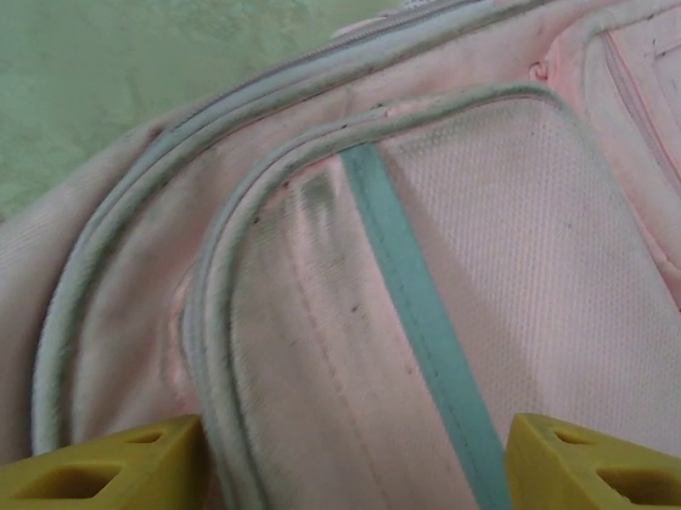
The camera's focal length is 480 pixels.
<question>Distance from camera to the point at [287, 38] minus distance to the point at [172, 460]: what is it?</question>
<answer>8.0 inches, approximately.</answer>
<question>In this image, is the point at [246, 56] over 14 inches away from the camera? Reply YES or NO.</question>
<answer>NO.</answer>
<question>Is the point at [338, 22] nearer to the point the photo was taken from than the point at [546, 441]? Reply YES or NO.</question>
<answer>NO.</answer>
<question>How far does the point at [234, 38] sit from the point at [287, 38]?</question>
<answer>They're about 1.2 inches apart.</answer>
